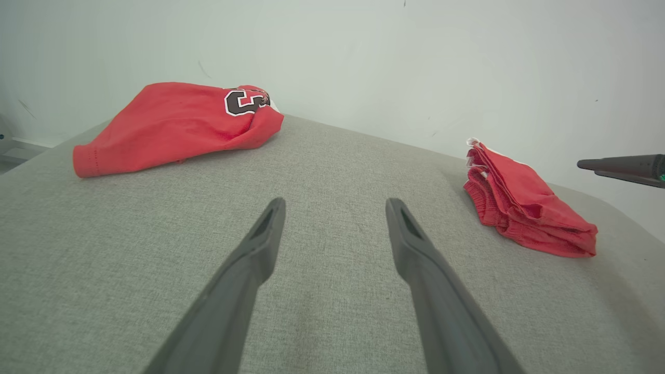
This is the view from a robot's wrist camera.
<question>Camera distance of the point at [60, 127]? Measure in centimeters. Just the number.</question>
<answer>60.4</answer>
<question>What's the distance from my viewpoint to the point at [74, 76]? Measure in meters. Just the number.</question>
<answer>0.543</answer>
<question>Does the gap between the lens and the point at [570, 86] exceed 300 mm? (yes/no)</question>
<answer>yes</answer>
